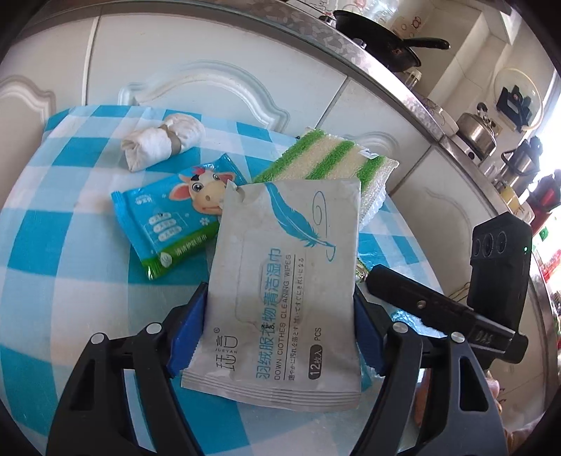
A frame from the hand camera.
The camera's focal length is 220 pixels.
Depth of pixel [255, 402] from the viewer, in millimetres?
83
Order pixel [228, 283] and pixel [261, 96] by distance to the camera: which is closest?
pixel [228, 283]
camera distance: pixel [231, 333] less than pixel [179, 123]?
Yep.
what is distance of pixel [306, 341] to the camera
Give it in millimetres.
90
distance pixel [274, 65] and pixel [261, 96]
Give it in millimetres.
58
